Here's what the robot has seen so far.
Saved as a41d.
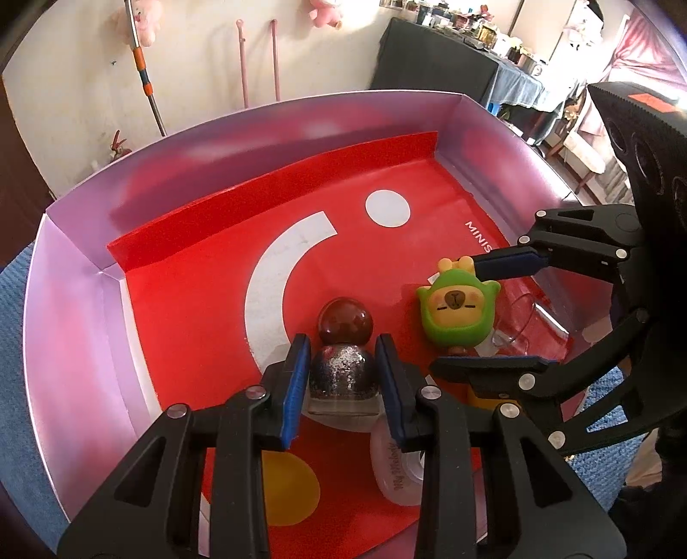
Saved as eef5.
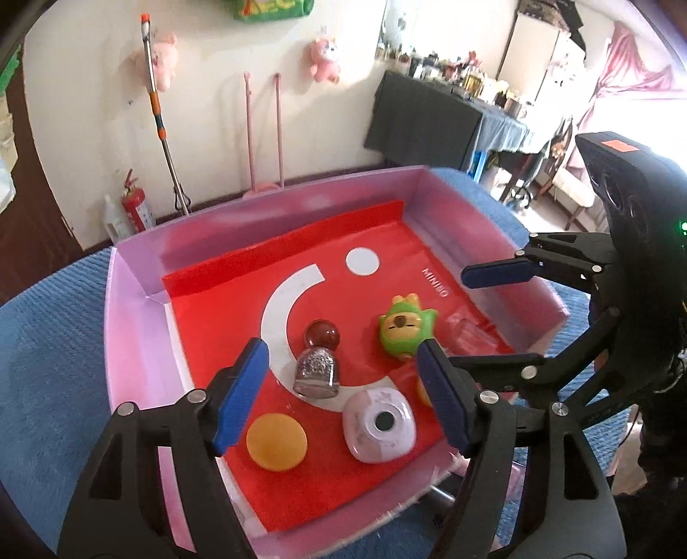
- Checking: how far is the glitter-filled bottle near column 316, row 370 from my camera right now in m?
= 0.162
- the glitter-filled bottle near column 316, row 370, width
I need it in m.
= 0.026
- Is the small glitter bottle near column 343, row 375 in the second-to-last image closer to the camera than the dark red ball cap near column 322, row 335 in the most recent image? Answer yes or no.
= yes
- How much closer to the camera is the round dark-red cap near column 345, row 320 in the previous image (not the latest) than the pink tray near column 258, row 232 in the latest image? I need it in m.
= 0.099
